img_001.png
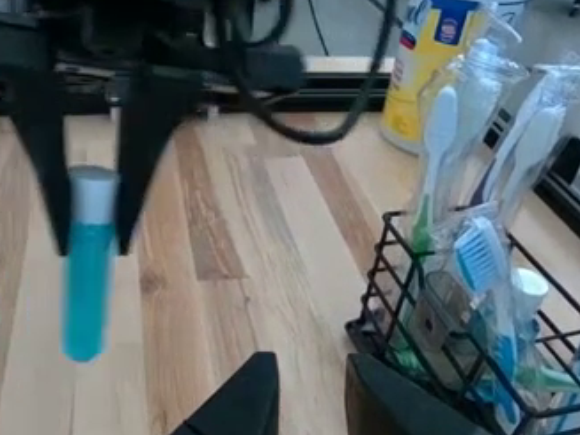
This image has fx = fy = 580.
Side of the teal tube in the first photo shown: left.
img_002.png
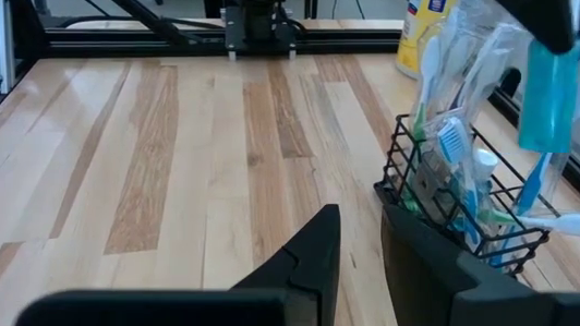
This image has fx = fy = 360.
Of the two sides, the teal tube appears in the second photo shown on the right.
